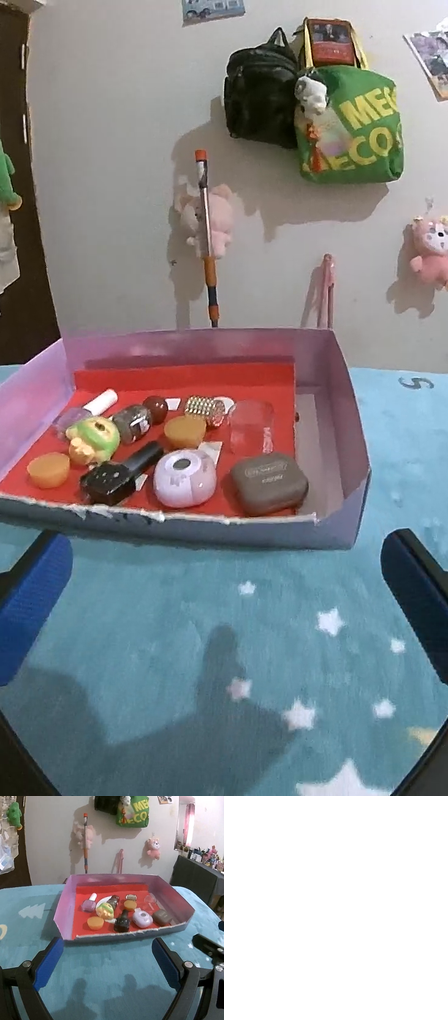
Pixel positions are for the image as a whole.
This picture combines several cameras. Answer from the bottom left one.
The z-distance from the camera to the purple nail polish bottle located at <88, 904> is 32.8 centimetres.
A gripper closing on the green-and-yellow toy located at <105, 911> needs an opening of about 4.3 centimetres.
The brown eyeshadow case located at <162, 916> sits 29.6 centimetres from the camera.
